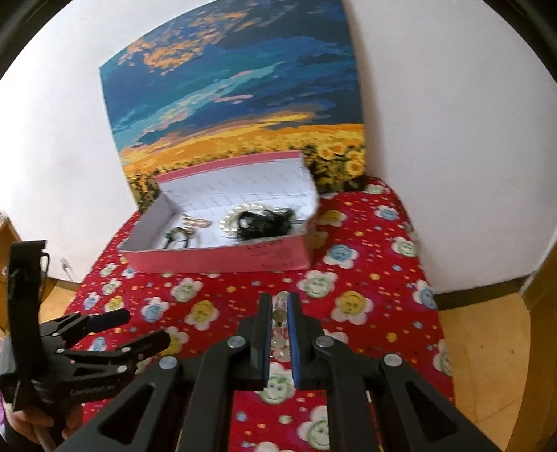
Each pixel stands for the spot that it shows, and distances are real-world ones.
The direct distance between the spot at pixel (230, 194) and the spot at pixel (162, 197) works out to 0.141 m.
The distance from the camera to the spot at pixel (241, 84) is 0.304 m.
The additional distance from the camera to the spot at pixel (337, 229), beyond the spot at pixel (326, 267), is 0.050 m.
From the look of it, the spot at pixel (425, 212) is 0.433 m from the camera.
The camera sees the spot at pixel (162, 197) at a depth of 0.394 m.
Checking the spot at pixel (230, 194) against the spot at pixel (201, 273), the farther from the camera turns out to be the spot at pixel (230, 194).
